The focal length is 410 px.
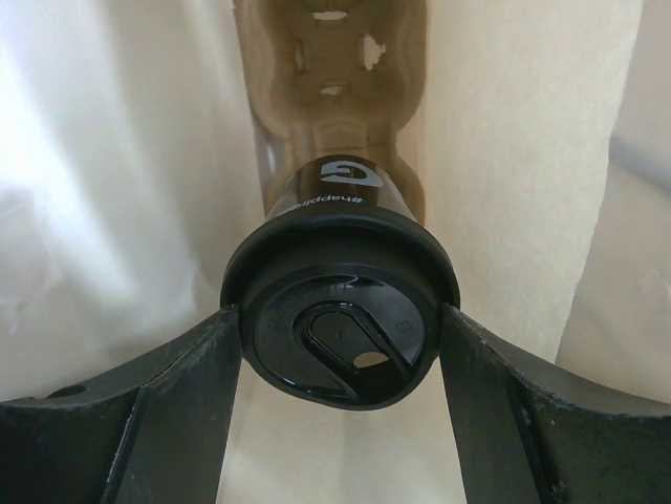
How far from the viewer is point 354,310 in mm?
130

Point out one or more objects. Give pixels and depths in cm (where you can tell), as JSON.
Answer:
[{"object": "black lidded coffee cup", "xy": [339, 268], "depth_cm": 12.3}, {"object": "tan pulp carrier", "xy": [333, 95]}]

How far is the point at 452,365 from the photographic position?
11.7 centimetres

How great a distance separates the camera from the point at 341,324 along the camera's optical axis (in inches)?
5.35

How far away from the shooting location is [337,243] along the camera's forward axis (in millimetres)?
129

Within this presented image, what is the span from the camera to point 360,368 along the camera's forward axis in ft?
0.484

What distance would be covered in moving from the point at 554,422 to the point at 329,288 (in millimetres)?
77

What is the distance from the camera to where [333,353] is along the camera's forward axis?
144 mm

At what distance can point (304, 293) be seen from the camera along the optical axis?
0.422 feet

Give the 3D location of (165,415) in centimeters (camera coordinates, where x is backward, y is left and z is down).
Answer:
(-7.5, 3.3, 2.9)

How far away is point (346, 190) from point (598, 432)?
0.372 feet

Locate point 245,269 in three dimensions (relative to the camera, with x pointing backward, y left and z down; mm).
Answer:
(-140, 33, 4)

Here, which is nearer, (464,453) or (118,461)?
(118,461)

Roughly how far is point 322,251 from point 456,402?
58 mm

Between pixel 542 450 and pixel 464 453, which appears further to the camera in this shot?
pixel 464 453

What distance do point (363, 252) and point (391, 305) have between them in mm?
19

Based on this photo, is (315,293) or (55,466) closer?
(55,466)

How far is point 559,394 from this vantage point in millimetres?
66
